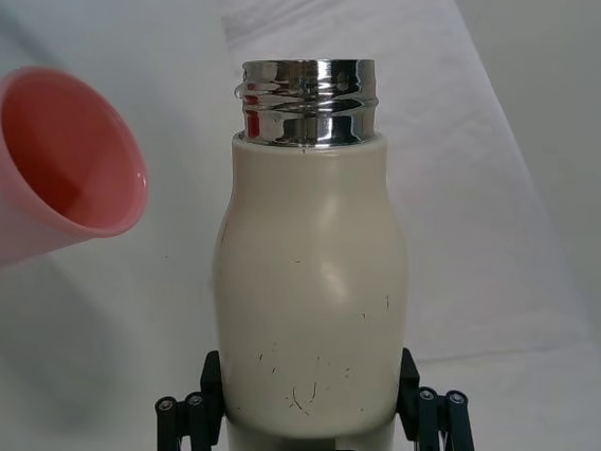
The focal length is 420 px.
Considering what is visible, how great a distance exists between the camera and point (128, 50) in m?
0.362

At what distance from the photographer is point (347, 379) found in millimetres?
136

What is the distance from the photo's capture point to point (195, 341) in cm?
31.2

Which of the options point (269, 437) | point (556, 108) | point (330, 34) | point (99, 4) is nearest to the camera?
point (269, 437)

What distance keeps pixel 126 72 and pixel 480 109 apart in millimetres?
409

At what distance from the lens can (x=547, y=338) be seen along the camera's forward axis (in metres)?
0.453

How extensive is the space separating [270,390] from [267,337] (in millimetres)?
21

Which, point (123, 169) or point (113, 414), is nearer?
point (123, 169)

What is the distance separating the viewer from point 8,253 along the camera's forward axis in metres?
0.160

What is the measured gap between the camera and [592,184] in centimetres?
68.3

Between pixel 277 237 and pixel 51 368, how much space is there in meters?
0.158

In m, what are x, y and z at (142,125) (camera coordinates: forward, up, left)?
(0.344, 0.083, 0.132)

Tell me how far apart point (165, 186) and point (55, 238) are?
200mm

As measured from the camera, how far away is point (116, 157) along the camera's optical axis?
18.4 centimetres

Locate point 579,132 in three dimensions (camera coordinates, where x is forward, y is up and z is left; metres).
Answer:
(0.701, 0.155, -0.467)

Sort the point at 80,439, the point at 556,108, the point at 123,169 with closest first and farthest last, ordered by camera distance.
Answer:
the point at 123,169 → the point at 80,439 → the point at 556,108

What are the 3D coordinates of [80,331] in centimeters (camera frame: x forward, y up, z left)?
(22.6, -5.9, 12.1)

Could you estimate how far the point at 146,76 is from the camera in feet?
1.230

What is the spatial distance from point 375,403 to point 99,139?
15.7 centimetres

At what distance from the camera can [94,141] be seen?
0.601ft

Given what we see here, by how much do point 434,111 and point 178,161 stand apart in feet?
1.108

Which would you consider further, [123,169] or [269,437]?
[123,169]

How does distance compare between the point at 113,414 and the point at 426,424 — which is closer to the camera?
the point at 426,424
